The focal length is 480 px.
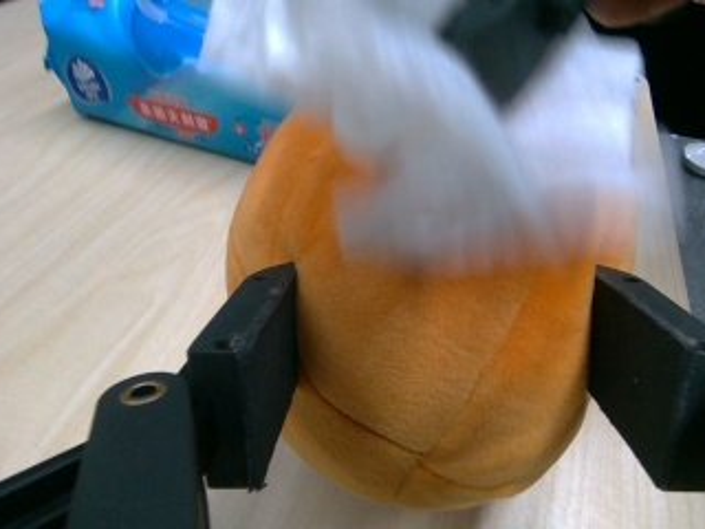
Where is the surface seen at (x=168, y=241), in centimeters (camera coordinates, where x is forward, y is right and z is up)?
(24.4, -9.0, 1.1)

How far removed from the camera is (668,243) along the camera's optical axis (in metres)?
0.233

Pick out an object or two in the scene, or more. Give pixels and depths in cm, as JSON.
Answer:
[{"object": "orange plush ball", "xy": [426, 375], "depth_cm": 7.9}]

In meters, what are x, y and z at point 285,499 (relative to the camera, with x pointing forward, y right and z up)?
(0.156, -0.021, -0.075)

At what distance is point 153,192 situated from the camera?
0.893 feet

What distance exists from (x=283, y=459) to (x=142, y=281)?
111 millimetres

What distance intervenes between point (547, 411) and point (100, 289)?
0.204m

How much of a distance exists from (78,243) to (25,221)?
3.8 cm

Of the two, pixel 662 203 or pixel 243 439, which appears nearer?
pixel 243 439

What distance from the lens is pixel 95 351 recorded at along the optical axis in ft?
0.656

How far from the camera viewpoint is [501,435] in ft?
0.265

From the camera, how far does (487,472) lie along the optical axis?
8.2cm

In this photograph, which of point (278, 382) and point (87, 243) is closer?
point (278, 382)

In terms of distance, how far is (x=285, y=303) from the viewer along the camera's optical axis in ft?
0.282

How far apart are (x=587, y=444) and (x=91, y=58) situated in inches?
12.51

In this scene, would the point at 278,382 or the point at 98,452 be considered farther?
the point at 278,382

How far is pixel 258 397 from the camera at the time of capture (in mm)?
73

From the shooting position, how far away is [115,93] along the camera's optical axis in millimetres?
291
